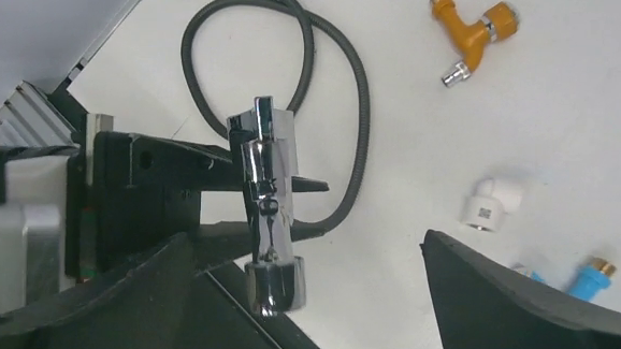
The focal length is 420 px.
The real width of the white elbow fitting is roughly 4 cm.
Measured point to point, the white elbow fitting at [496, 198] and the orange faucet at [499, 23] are 20 cm apart.
